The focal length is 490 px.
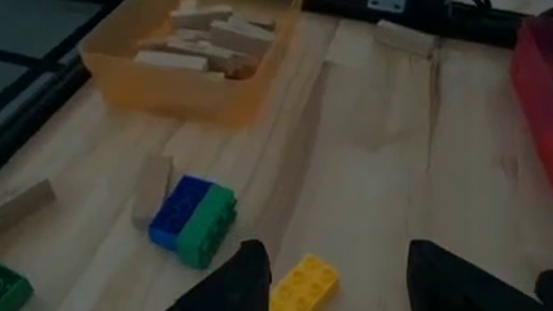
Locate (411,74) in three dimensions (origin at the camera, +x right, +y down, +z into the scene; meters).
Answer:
(0.169, -0.101, 0.600)

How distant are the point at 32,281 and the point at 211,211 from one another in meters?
0.146

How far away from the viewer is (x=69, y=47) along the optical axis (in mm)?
2127

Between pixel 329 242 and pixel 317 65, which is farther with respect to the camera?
pixel 317 65

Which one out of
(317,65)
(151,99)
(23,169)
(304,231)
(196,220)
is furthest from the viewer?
(317,65)

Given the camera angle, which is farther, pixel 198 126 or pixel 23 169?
pixel 198 126

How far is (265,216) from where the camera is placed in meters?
0.429

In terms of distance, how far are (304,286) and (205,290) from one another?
288 mm

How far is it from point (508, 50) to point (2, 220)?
628 mm

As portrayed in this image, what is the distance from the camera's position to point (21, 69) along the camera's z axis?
200.0 centimetres

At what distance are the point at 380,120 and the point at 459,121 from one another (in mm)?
90

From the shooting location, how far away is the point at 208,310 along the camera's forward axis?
7.1cm

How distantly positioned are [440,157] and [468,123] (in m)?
0.074

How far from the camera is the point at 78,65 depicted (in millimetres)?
557

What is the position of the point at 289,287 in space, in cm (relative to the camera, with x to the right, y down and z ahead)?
(1.0, 9.8, 35.3)

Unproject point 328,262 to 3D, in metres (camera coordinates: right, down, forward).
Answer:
(0.043, 0.088, 0.394)

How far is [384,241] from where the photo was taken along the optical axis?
1.349ft

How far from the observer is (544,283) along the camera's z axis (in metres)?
0.297

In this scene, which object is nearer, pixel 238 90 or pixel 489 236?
pixel 489 236

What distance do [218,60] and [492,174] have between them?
1.030 feet

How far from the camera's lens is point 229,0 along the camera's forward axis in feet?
2.258

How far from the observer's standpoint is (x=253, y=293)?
81mm

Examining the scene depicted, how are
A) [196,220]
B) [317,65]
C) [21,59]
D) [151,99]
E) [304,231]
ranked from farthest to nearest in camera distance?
1. [21,59]
2. [317,65]
3. [151,99]
4. [304,231]
5. [196,220]
